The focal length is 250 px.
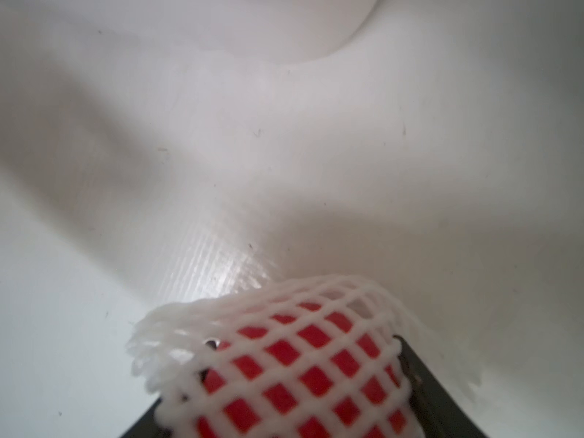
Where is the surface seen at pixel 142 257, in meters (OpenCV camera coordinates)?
(-0.083, 0.020, 0.140)

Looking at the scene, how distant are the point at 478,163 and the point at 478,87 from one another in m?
0.029

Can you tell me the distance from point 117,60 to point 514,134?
190mm

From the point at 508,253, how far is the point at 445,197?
34 mm

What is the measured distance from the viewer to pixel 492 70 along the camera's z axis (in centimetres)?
9.6

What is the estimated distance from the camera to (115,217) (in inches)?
5.54

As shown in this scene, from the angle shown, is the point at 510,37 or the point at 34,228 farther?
the point at 34,228

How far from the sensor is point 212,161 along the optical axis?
0.402 ft

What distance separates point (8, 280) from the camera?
6.57 inches

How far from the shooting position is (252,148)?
117mm

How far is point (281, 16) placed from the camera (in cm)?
10.8

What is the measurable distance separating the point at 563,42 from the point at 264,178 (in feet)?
0.421

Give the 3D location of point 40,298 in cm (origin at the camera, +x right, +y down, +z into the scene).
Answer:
(-16.1, 4.8, 16.2)

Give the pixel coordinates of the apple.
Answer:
(283,350)

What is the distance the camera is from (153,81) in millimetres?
125

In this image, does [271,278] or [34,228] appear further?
[34,228]

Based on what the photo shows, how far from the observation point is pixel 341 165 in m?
0.110
